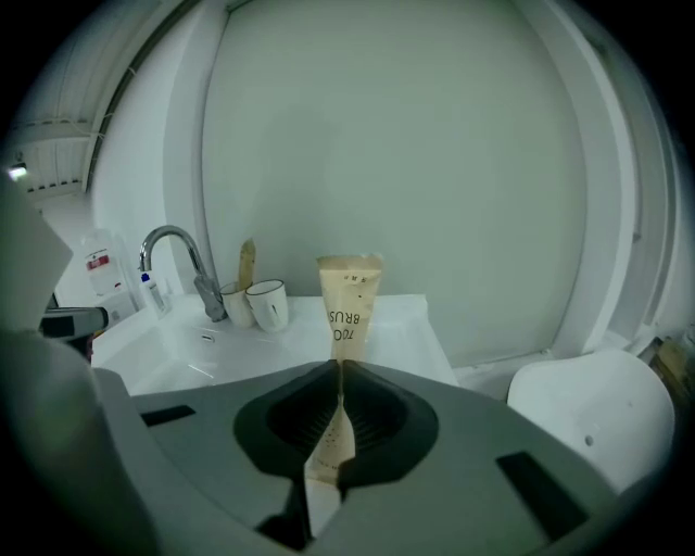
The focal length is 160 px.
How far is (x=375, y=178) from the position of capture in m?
0.383

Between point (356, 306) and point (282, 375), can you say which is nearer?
point (282, 375)

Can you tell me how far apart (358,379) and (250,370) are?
351 mm

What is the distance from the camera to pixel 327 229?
0.448m

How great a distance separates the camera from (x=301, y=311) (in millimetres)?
360

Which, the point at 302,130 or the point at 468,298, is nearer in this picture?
the point at 302,130

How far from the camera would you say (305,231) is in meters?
0.460

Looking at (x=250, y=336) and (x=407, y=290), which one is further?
(x=407, y=290)

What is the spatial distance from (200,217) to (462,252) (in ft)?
3.029

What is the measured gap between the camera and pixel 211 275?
0.569 meters

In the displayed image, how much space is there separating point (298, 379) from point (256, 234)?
1.733ft

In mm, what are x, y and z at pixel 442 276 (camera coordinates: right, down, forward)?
(281, -12, 437)

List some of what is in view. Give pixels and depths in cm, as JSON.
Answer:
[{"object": "flat beige paper-sleeved toothbrush", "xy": [349, 304], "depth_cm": 11.5}]

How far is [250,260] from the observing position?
0.325m

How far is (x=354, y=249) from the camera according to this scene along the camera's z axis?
45.4cm

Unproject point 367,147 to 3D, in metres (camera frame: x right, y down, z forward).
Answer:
(0.056, -0.348, 0.356)

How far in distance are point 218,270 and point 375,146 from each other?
70.4 centimetres

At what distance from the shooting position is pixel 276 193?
43.5 centimetres
